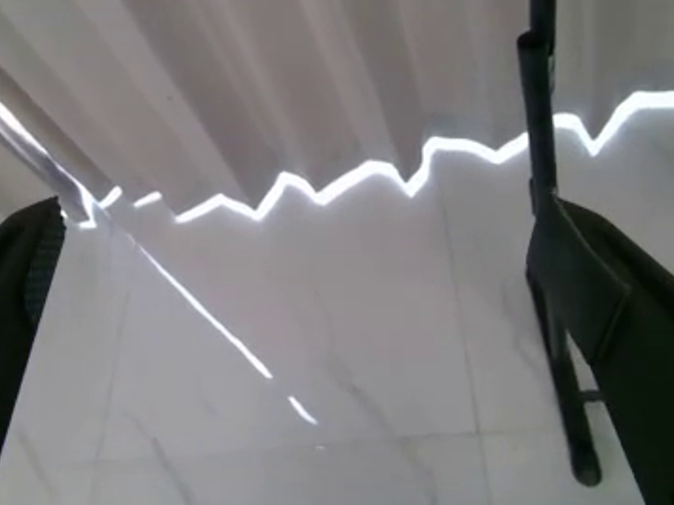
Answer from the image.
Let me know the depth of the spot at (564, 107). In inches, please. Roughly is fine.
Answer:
50
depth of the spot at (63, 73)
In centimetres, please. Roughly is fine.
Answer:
111
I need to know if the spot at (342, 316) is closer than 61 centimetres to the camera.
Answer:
no
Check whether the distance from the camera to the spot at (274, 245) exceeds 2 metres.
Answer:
no
